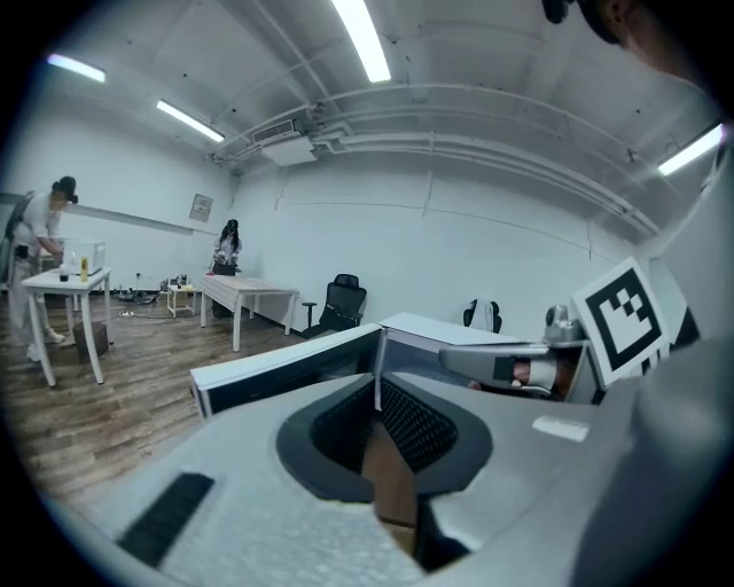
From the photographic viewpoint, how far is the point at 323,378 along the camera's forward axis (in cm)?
24.1

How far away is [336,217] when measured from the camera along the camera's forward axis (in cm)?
240.2

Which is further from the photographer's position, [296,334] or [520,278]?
[296,334]

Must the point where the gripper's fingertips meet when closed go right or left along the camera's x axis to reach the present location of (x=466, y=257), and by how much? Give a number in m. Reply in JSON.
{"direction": "right", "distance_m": 1.130}

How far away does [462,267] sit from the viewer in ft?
6.318

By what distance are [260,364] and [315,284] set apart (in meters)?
2.440

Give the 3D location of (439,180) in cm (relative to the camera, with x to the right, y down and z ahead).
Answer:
(90.7, -146.5, 199.1)

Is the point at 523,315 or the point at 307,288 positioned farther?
the point at 307,288

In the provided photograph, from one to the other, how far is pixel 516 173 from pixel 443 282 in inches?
75.25

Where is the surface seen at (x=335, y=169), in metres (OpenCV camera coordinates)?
(-0.584, -1.962, 2.430)

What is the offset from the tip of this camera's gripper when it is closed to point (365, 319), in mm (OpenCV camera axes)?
(-92, 332, 2154)

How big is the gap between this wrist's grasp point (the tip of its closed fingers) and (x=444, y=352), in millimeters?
77

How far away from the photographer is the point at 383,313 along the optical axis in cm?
219.6

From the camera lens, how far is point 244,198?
3079 millimetres

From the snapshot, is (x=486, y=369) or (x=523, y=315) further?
(x=523, y=315)

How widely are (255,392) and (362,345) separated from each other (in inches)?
8.66

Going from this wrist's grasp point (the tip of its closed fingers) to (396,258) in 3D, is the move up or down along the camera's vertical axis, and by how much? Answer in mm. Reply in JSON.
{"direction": "up", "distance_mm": 457}

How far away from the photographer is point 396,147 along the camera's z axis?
1719 mm

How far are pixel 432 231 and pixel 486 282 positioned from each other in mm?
910

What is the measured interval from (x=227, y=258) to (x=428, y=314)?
10.194ft

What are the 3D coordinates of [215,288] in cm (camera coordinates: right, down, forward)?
(-194.1, -2.4, 171.3)

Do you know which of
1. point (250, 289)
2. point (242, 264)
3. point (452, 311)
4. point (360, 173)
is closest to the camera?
point (250, 289)

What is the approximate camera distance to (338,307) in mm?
2085

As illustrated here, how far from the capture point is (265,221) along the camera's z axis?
283.4cm

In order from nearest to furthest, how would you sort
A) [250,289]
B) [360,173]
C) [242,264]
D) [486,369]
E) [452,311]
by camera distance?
[486,369] → [250,289] → [452,311] → [360,173] → [242,264]

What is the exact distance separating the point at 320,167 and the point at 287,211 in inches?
37.08

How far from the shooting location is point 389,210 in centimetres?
218.3
